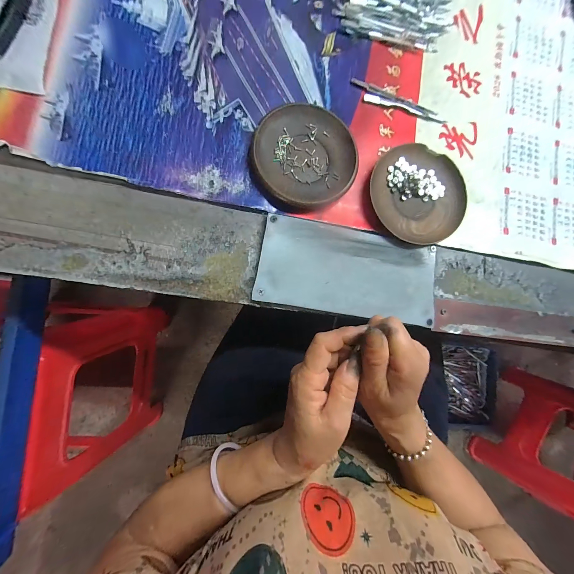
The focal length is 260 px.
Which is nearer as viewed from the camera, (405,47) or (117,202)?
(117,202)

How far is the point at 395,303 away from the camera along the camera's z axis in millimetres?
290

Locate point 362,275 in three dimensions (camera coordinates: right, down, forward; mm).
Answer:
(83, -13, 290)

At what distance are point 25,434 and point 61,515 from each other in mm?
780

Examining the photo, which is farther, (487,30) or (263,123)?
(487,30)

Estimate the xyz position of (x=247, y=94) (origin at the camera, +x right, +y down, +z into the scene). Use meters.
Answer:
(-0.044, -0.215, 0.296)

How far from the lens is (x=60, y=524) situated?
84.9cm

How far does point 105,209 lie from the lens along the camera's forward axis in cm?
26.3

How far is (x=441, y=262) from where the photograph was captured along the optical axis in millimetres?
314

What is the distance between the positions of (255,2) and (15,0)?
0.793ft

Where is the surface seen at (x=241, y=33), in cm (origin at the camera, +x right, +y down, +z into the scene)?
(-5.2, -28.8, 30.1)

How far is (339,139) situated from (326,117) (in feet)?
0.094

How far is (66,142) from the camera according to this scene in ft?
0.862

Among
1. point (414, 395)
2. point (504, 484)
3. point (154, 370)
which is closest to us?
point (414, 395)

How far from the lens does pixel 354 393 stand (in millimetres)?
224

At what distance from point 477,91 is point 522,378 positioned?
104.4cm

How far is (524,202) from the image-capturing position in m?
0.337

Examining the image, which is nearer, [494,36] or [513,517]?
[494,36]

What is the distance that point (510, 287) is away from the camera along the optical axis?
0.324m

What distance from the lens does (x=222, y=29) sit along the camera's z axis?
298 millimetres

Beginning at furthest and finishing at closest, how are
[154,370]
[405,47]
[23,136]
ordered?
1. [154,370]
2. [405,47]
3. [23,136]

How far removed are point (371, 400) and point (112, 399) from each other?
0.919 metres

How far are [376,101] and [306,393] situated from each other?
0.338m
